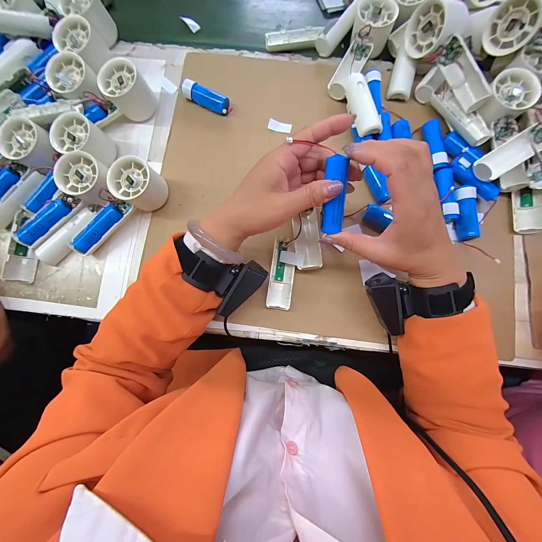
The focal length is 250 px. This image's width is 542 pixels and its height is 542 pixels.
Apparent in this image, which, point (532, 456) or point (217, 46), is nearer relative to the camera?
point (532, 456)

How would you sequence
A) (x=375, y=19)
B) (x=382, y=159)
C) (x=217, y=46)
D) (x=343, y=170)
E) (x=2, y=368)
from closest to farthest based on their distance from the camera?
(x=382, y=159) < (x=343, y=170) < (x=375, y=19) < (x=217, y=46) < (x=2, y=368)

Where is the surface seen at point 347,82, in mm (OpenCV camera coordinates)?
(109, -268, 353)

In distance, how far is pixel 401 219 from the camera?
0.22 metres

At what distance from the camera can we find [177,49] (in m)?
0.40

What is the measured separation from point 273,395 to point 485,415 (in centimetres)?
22.3

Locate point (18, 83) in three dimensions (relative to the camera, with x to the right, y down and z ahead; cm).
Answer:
(-38.1, -28.3, 37.4)

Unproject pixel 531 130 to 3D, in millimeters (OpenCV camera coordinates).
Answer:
(330, -177, 313)

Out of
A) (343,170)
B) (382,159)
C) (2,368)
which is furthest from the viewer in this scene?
(2,368)

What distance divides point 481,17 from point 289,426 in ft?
1.84

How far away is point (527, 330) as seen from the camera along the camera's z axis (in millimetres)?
322

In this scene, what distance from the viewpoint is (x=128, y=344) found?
0.26m

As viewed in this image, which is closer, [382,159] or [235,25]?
[382,159]

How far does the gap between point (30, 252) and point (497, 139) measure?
0.67m

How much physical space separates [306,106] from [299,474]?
46.3cm

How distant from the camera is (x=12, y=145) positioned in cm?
32.9

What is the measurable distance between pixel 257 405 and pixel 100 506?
5.10 inches

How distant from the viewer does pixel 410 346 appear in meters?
0.28

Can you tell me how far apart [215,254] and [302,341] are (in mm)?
168

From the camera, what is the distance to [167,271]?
9.70 inches

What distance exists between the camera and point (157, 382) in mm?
285

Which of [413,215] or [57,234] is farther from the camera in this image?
[57,234]

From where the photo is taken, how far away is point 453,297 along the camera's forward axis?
241 millimetres
